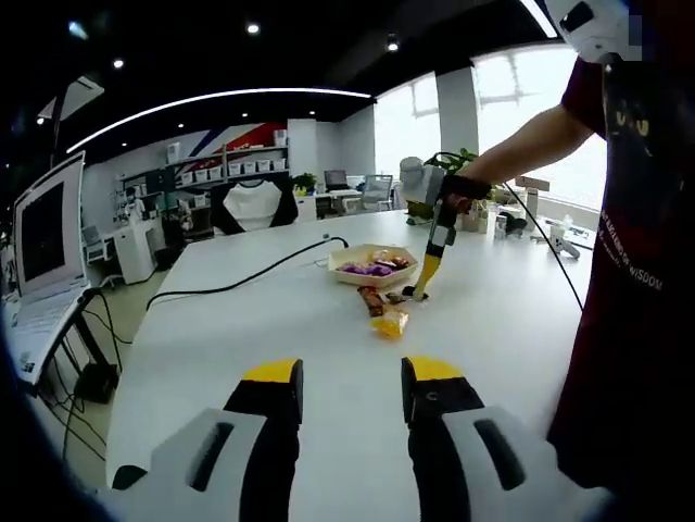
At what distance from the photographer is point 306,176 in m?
3.110

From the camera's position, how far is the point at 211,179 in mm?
3849

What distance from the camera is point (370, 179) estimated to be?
9.891 ft

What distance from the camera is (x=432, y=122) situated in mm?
2710

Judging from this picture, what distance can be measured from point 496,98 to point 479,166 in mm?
2606

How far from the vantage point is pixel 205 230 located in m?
4.000

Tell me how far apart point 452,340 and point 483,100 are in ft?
9.533

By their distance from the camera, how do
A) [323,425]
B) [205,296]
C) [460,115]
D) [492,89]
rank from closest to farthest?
[323,425] < [205,296] < [492,89] < [460,115]

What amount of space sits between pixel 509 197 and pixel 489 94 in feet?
4.569

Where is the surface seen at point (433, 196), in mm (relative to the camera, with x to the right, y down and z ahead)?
(126, -98, 336)

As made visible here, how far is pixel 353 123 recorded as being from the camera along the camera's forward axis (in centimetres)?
444.4

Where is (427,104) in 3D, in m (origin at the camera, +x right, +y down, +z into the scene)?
(1.075, -2.249, 2.679)

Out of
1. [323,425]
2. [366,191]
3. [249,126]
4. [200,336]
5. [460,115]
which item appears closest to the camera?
[323,425]

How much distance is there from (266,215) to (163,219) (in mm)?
3153

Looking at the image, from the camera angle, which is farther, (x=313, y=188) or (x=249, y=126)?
(x=249, y=126)

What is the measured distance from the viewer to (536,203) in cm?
85.9

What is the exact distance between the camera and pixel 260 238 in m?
0.869

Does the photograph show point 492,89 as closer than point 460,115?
Yes

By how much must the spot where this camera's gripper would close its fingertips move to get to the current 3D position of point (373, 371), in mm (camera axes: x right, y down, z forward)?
(25, 84, 125)

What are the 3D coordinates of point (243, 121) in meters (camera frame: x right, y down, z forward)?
(-2.477, -3.076, 4.021)

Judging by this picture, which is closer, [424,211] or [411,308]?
[411,308]

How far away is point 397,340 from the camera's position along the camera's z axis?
301mm

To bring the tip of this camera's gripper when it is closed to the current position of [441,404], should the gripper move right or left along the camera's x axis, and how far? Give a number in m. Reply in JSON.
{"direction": "right", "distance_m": 0.034}

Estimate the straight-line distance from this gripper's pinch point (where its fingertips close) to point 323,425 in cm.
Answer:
12.7

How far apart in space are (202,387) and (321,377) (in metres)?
0.155

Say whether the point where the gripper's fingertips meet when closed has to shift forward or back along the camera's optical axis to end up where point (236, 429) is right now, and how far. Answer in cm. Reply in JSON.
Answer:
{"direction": "back", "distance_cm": 7.9}

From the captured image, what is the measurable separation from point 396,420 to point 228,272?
21.15 inches
